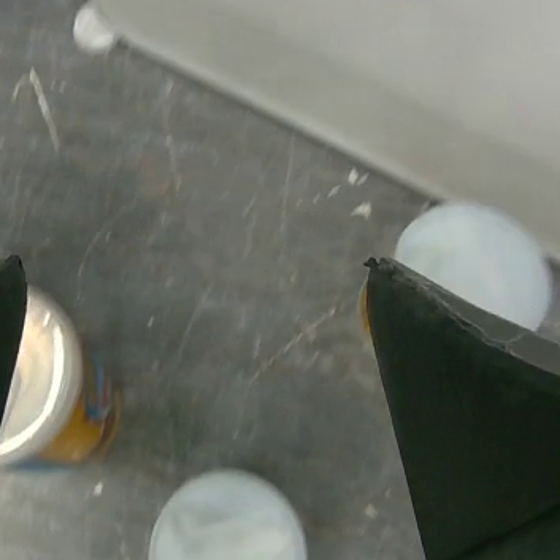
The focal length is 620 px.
> Could you estimate how far the translucent pale lid @ (227, 530) is from the camera in m?
0.268 m
> Could you estimate how far the pale-lidded round can is from the camera in m?
0.223 m
> In which direction and by how much should the end effector translate sideways to align with the translucent pale lid @ (227, 530) in m?
right: 0.013 m
